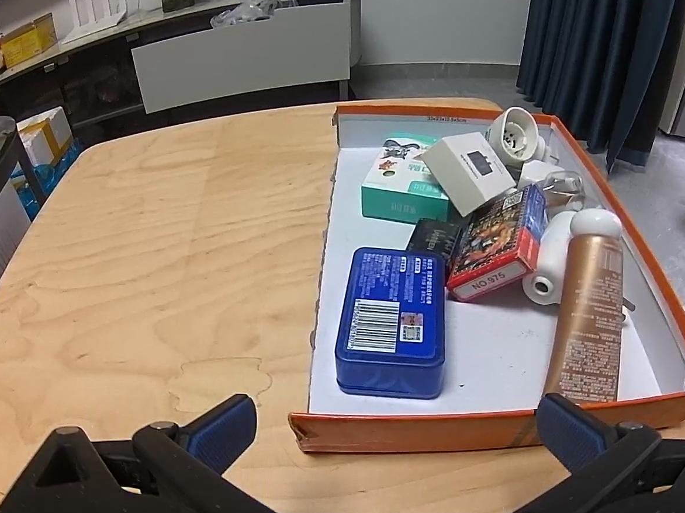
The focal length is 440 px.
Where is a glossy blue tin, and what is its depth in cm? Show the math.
Location: (391, 324)
Edges: (340, 319), (444, 326)
Size in the image = sqrt((444 - 340)**2 + (326 - 319)**2) = 104 px
Real size ~ 5.7 cm
Depth = focal length * real size / size in the image = 440 * 5.7 / 104 = 24.1 cm
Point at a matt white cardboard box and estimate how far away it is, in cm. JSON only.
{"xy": [467, 172], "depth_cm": 30.5}
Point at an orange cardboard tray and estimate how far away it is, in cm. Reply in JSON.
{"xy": [418, 435], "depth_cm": 20.5}
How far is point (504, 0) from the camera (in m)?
1.40
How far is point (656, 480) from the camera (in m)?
0.08
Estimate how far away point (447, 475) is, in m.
0.21
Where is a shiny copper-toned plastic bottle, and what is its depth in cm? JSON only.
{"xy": [590, 309], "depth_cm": 22.7}
